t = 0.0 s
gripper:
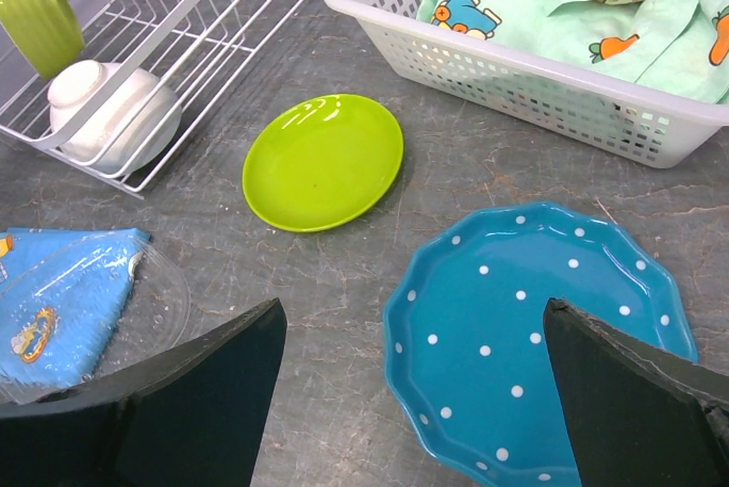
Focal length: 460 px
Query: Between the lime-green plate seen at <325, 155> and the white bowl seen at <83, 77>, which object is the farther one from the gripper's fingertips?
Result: The white bowl.
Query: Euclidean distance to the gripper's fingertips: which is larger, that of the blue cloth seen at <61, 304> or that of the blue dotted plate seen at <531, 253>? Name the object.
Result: The blue cloth.
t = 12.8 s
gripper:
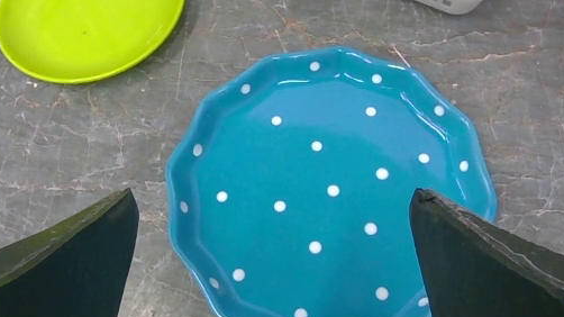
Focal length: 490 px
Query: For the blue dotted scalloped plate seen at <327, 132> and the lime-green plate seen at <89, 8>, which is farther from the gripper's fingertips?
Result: The lime-green plate.
